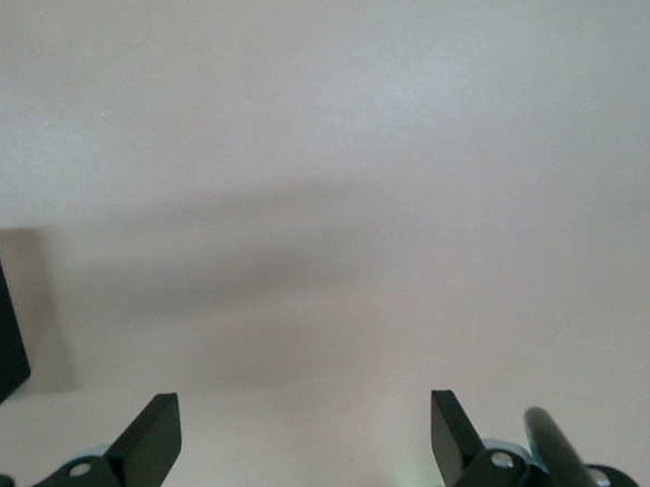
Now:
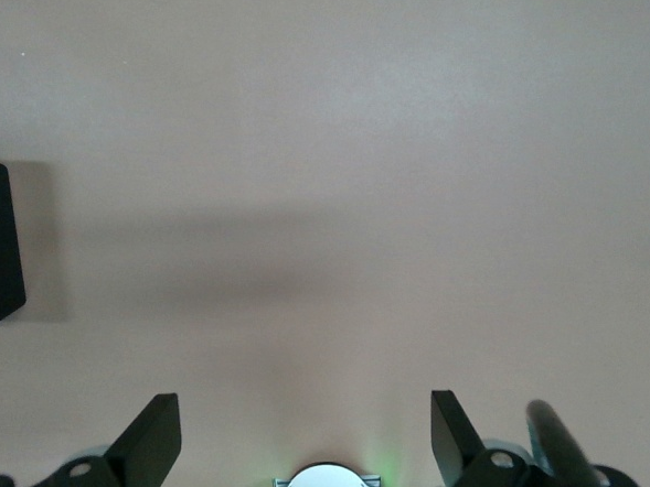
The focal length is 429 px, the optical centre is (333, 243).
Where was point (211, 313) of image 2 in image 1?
[224, 367]
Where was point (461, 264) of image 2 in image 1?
[490, 293]
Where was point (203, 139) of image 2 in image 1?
[195, 187]
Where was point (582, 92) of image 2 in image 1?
[611, 90]
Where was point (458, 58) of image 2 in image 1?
[466, 69]
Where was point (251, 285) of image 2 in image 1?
[263, 335]
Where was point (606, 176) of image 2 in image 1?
[646, 182]
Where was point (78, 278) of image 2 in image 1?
[82, 343]
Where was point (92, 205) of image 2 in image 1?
[86, 267]
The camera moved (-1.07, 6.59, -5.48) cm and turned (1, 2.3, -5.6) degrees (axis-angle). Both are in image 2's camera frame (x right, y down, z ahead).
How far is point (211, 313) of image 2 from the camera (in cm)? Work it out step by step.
Same point in image 1: (224, 367)
Lens distortion: small
Without the rotation = (224, 367) rotated by (-1, -2.3, 5.6) degrees = (193, 364)
Parallax in y = 364 - 313 = 51 px
Pixels from centre = 364 - 243 = 121 px
Depth = (focal length · move down - pixels from centre · move ahead) / parallax = (429 · 6.59 - 121 · (-5.48)) / 51 = (2827.11 - (-663.08)) / 51 = 3490.19 / 51 = 68.4 cm
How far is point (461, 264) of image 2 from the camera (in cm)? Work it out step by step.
Same point in image 1: (490, 293)
Lens distortion: small
Without the rotation = (490, 293) rotated by (-1, -2.3, 5.6) degrees = (465, 314)
Parallax in y = 314 - 264 = 50 px
Pixels from centre = 314 - 243 = 71 px
Depth = (focal length · move down - pixels from centre · move ahead) / parallax = (429 · 6.59 - 71 · (-5.48)) / 50 = (2827.11 - (-389.08)) / 50 = 3216.19 / 50 = 64.3 cm
